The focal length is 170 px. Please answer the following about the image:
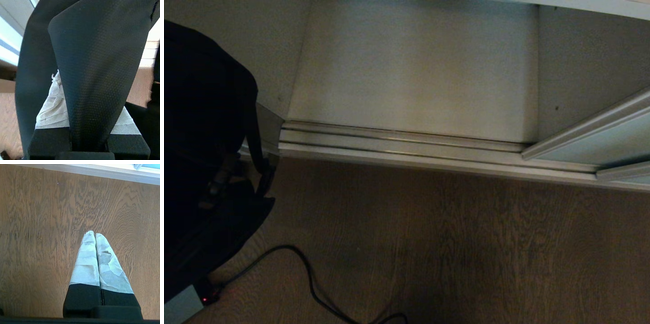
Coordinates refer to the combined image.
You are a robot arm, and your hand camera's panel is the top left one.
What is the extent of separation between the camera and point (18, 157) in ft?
2.404

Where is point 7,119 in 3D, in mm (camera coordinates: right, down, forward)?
(-333, 180, 750)

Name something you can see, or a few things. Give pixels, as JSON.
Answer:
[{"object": "strap", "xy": [96, 61]}]

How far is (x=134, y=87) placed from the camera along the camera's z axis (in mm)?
761

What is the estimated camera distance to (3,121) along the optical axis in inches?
29.50

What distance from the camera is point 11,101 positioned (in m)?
0.756

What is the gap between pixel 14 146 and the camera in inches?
29.12

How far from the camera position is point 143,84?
2.533ft

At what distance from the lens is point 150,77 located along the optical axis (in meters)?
0.760

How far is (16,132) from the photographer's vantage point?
0.742 metres

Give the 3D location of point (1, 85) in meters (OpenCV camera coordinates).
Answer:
(-0.237, 0.016, 0.492)
